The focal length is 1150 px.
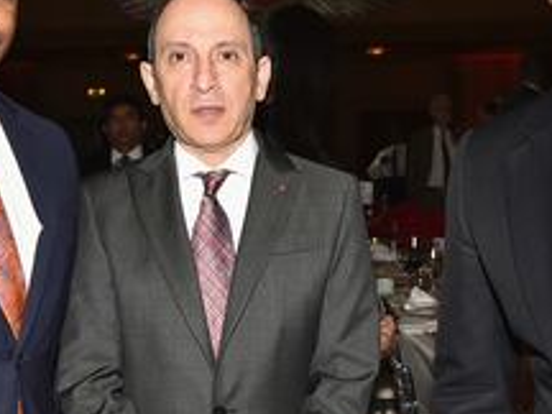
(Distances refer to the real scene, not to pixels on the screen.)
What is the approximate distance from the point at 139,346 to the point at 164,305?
9 cm

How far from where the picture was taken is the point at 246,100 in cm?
218

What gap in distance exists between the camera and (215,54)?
214 centimetres

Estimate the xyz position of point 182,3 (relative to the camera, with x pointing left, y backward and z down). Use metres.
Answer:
(0.17, -2.15, -0.37)

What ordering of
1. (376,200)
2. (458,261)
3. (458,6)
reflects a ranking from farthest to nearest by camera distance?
(458,6), (376,200), (458,261)

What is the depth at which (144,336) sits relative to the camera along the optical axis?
213 cm

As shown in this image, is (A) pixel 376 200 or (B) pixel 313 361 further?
(A) pixel 376 200

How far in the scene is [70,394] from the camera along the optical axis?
7.00 ft

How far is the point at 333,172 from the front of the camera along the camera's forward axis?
2.28 m

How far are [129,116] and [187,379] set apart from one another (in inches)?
202

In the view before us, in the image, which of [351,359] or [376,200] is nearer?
[351,359]

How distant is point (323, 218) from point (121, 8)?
49.0 ft

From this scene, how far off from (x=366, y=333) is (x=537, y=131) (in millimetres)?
560

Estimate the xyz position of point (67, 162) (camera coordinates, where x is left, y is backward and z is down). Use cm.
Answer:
(42, -234, -9)

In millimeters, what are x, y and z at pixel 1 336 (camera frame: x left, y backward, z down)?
(481, -2013, 226)

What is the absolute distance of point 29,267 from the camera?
2.14 metres

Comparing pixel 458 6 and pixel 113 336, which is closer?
pixel 113 336

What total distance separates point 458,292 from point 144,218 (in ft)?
2.01

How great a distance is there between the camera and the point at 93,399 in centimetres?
211

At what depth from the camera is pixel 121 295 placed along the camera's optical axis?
2147mm

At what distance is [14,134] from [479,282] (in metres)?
0.95

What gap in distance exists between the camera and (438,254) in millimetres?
6224

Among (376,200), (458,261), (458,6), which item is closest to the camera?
(458,261)
